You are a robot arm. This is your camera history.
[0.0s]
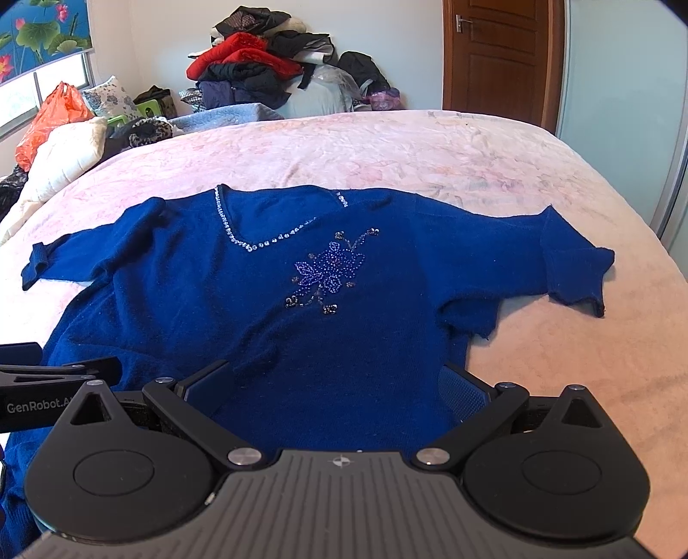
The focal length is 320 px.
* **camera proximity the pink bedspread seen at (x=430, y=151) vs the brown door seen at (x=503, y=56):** The pink bedspread.
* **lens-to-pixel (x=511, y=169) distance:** 41.1 cm.
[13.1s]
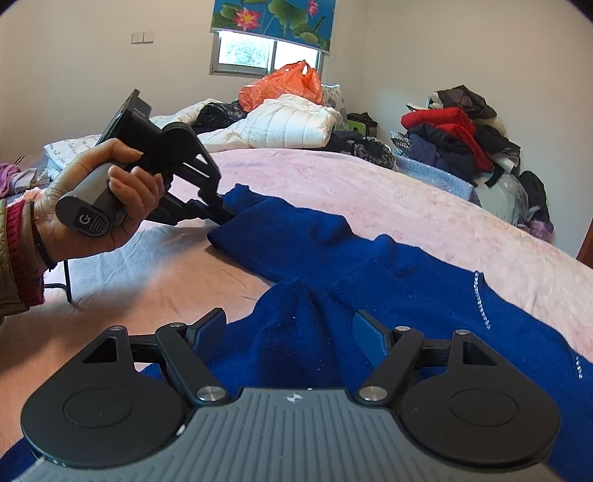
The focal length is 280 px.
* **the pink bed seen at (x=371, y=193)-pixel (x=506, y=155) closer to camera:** The pink bed seen at (x=371, y=193).
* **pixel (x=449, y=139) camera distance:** 140.7 cm.
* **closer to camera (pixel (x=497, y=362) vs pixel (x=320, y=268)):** Pixel (x=497, y=362).
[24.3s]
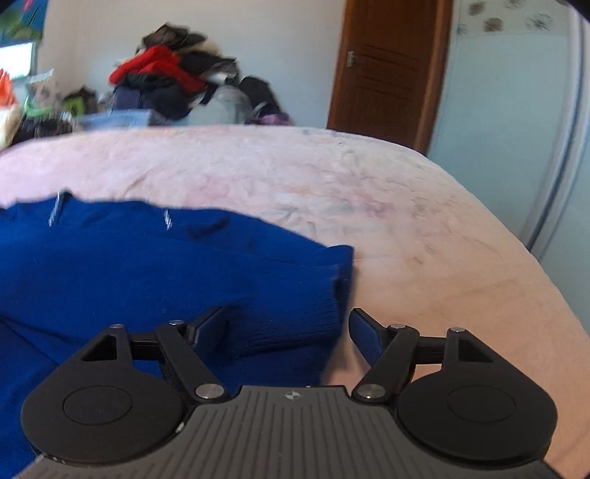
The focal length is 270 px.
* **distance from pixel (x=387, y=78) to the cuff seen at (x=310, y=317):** 238.3 cm.
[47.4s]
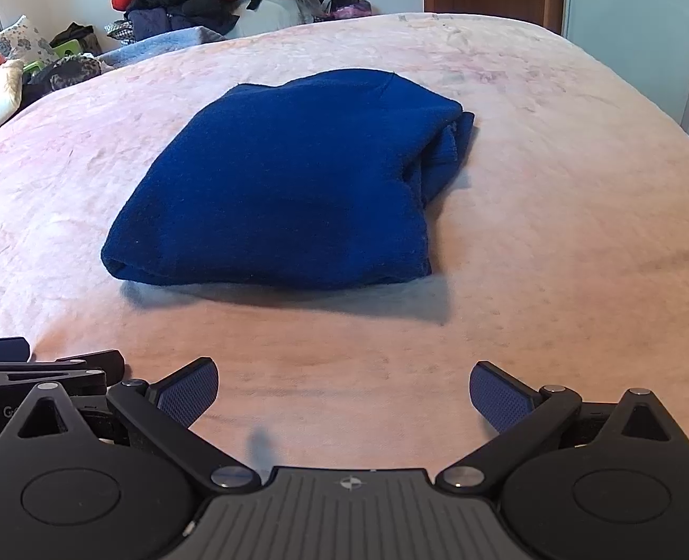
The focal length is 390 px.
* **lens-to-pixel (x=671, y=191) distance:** 22.9 cm.
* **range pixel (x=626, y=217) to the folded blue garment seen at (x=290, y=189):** 22.0 cm.
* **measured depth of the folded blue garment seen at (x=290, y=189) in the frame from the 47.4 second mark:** 21.6 cm.
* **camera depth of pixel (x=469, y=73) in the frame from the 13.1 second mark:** 164.0 cm.
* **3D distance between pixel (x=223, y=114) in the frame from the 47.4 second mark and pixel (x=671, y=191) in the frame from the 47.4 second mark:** 35.6 cm.
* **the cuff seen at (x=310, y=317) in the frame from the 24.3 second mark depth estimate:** 13.6 cm.
